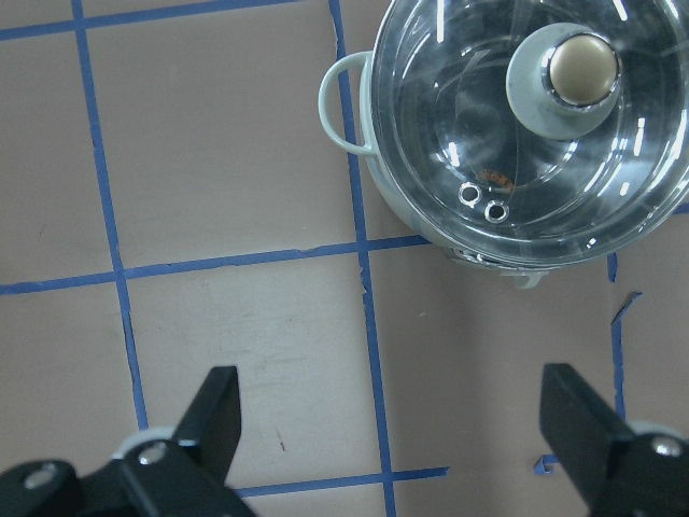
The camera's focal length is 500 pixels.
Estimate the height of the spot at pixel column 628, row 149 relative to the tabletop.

91 mm

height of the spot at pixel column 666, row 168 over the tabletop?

124 mm

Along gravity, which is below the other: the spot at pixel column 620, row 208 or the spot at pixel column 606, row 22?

the spot at pixel column 606, row 22

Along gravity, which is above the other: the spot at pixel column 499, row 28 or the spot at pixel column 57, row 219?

the spot at pixel column 499, row 28

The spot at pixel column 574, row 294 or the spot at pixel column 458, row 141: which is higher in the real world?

the spot at pixel column 458, row 141

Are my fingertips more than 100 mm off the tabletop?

yes

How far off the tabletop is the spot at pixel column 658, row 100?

108 mm

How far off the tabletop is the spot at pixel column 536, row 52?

180 mm

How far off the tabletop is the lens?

487 mm

